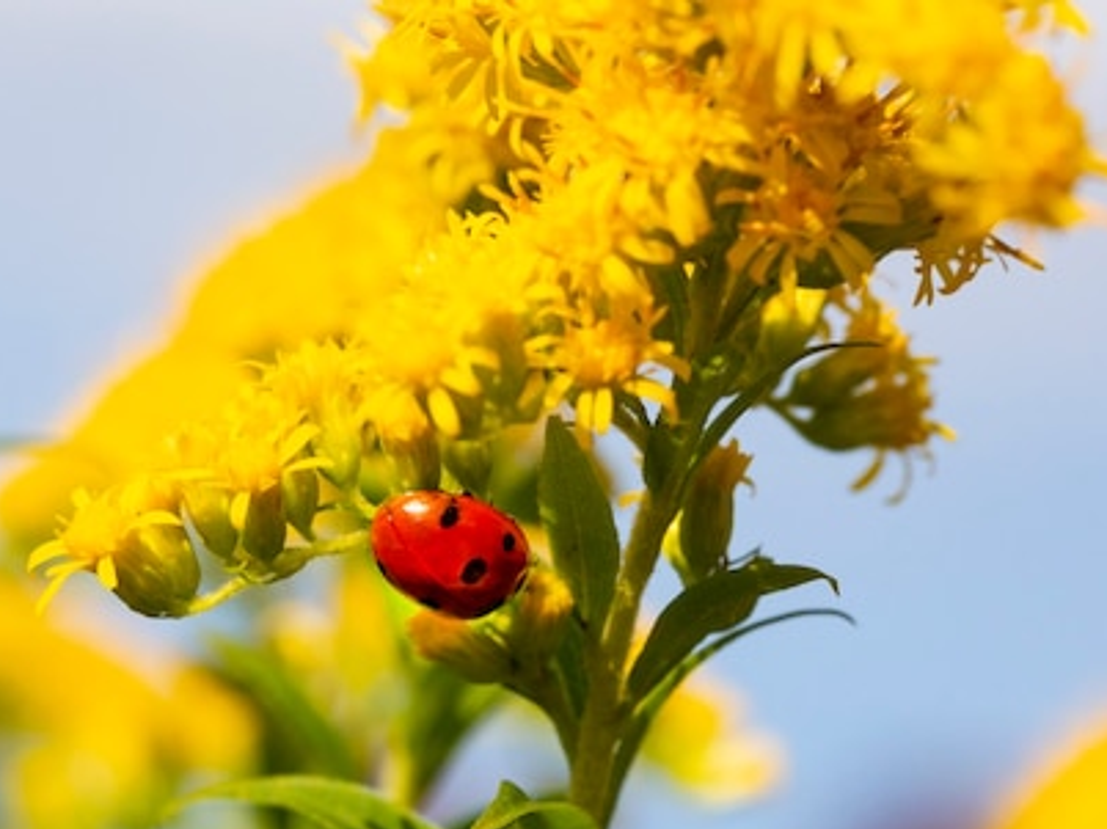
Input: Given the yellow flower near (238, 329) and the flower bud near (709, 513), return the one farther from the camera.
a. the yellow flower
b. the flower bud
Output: a. the yellow flower
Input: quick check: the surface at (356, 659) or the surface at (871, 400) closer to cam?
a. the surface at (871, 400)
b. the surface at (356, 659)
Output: a. the surface at (871, 400)
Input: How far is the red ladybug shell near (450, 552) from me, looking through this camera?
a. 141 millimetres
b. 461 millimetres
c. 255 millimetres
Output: a. 141 millimetres
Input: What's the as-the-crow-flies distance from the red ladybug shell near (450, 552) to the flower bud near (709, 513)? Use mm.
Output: 12 millimetres.
